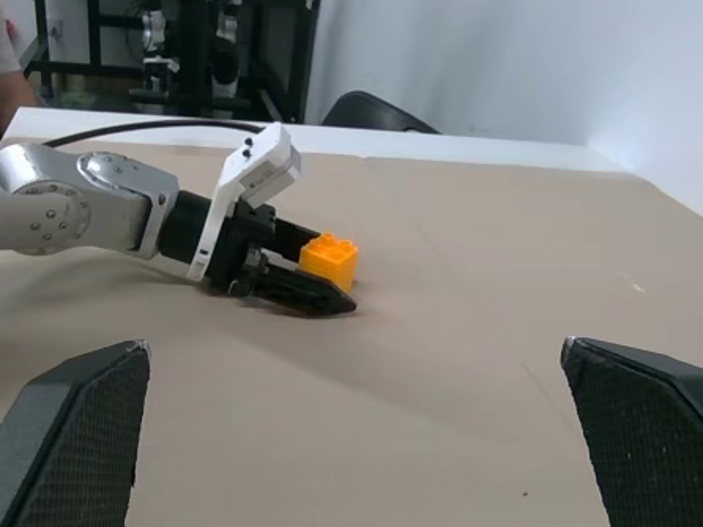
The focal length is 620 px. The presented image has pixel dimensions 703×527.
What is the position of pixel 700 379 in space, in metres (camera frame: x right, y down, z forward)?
(0.042, 0.014, 0.077)

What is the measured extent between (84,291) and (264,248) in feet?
0.407

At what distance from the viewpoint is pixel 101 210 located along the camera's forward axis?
0.375m

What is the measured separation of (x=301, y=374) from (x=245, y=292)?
0.265ft

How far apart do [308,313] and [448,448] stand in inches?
5.45

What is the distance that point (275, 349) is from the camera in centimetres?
38.5

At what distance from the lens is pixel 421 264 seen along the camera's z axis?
0.517 meters

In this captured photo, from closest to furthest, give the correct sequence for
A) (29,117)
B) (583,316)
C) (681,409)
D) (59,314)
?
1. (681,409)
2. (59,314)
3. (583,316)
4. (29,117)

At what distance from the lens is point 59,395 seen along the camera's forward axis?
0.229 ft

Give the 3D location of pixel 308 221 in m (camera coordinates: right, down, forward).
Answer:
(-0.039, -0.036, 0.550)

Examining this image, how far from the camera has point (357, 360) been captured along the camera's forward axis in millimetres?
391

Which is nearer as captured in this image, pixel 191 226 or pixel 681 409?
pixel 681 409

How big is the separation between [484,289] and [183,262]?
0.768 feet

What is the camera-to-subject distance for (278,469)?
0.301 metres

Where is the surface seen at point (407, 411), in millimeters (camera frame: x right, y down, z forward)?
(32, 84, 356)

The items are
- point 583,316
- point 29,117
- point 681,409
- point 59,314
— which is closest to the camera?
point 681,409

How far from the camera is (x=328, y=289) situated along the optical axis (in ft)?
1.383

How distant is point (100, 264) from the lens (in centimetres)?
42.9

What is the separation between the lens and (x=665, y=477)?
7.7cm

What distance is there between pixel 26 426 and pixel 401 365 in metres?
0.339

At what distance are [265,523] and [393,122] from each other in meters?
0.898

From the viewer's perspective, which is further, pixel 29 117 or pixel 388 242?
pixel 29 117

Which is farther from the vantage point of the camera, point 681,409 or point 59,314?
point 59,314
